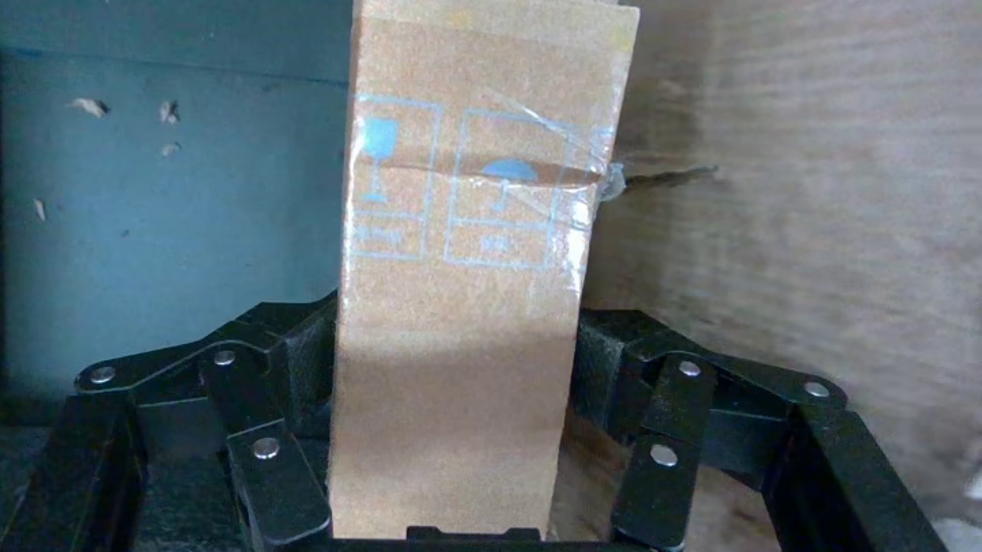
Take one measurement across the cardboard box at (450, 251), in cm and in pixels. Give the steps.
True span ≈ 5.1 cm
Edges: (343, 246), (586, 259)
Span in the image = √((586 - 343)² + (259 - 246)²) = 243 px
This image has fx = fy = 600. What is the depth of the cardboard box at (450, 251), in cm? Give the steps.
Depth = focal length × true span / span in the image = 600 × 5.1 / 243 = 12.6 cm
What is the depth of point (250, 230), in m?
0.30
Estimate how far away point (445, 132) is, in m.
0.12
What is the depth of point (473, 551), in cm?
7.1
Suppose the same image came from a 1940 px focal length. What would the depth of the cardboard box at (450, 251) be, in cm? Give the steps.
Depth = focal length × true span / span in the image = 1940 × 5.1 / 243 = 40.7 cm
